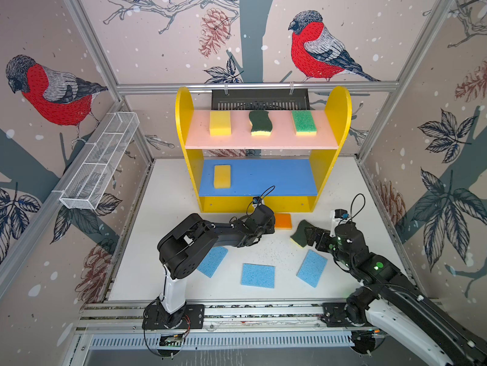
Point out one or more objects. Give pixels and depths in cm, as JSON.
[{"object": "yellow orange-tinted sponge", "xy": [222, 173], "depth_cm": 94.6}]
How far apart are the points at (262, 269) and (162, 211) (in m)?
0.518
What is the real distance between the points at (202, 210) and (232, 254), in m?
0.242
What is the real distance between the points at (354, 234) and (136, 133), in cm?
105.7
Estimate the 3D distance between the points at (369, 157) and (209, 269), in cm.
102.8
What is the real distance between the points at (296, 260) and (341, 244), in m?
0.311
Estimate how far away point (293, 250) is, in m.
0.899
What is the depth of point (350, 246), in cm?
58.8
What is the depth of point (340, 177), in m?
1.152
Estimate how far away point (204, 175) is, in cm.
97.0
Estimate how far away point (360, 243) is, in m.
0.583
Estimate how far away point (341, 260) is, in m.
0.639
